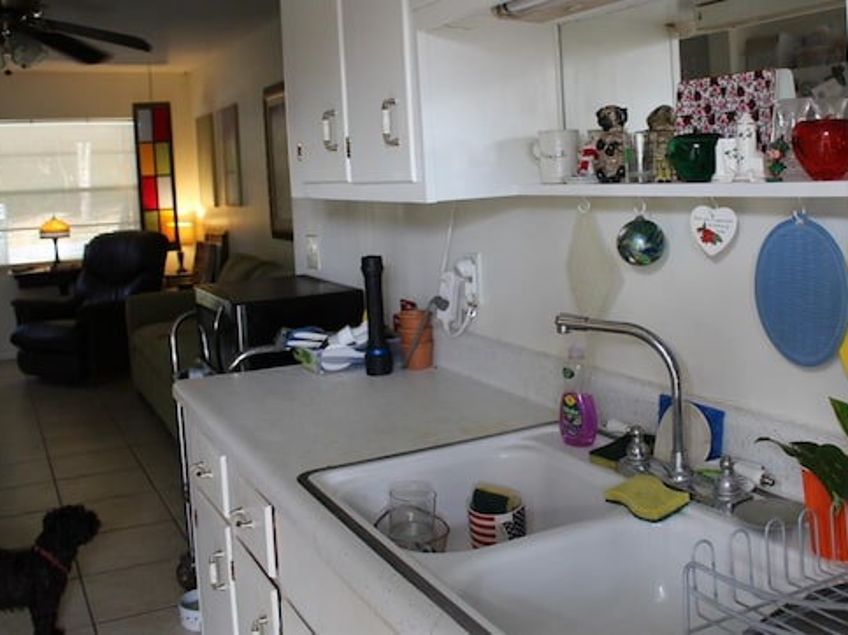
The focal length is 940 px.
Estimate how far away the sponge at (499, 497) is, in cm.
169.8
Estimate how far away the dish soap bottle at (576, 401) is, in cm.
178.9
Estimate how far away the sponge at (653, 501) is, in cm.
145.6
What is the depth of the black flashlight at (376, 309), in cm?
248.2
